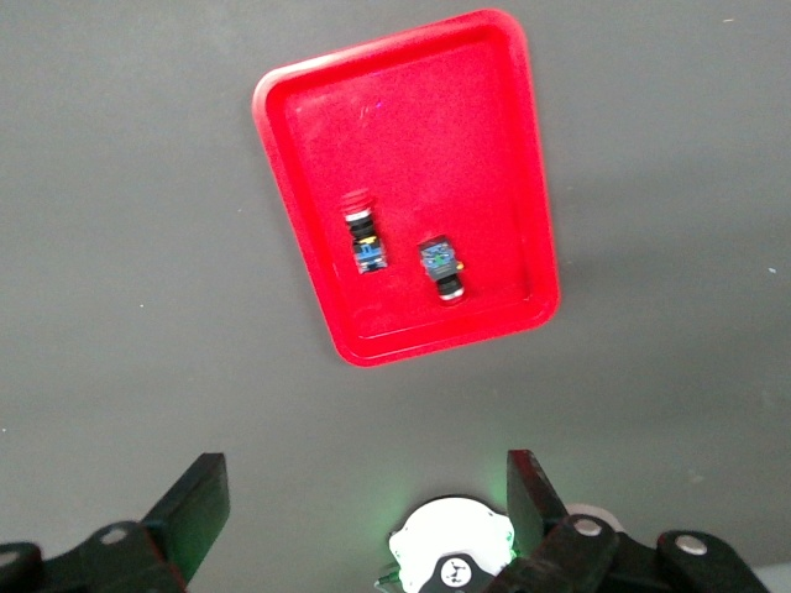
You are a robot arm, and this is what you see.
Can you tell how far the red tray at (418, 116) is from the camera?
Around 19.3 inches
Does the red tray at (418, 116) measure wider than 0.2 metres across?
Yep
